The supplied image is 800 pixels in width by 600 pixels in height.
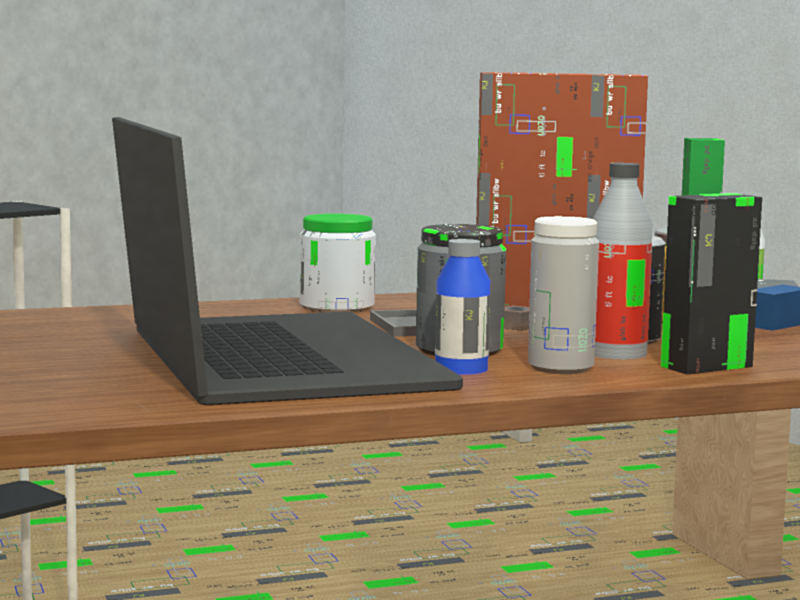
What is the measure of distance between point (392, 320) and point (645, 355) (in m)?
0.31

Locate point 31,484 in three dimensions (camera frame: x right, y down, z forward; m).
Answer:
(-0.779, 0.390, 3.135)

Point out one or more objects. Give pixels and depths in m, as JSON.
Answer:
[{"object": "box", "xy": [711, 282], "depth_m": 1.417}, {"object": "laptop", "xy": [240, 342], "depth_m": 1.474}]

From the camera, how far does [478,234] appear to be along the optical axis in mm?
1460

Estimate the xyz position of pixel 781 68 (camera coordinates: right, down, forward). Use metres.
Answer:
(1.203, -0.730, 4.673)

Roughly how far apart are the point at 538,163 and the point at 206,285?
4.12m

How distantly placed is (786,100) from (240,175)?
2122 mm

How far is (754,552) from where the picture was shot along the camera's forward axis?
138.50 inches

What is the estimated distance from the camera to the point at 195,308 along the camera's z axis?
1246mm

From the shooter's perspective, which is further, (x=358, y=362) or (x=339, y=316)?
(x=339, y=316)

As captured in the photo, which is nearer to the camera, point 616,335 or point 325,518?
point 616,335

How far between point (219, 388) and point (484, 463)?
3271 millimetres

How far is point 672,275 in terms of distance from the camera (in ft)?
4.69

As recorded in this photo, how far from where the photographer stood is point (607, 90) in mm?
1638

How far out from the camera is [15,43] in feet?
16.27

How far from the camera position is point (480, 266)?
4.609 feet

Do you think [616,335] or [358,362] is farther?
[616,335]

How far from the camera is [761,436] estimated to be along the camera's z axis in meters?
3.47
